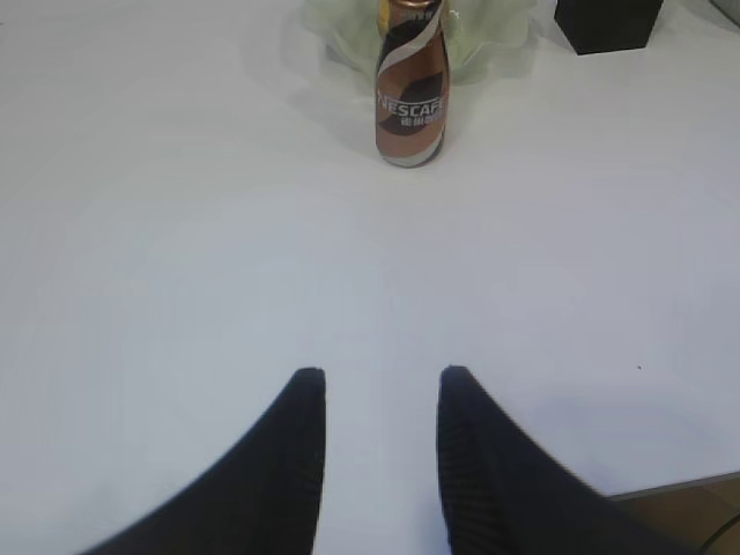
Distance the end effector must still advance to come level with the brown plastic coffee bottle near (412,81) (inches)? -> around 12.8 in
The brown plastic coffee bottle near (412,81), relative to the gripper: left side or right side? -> right
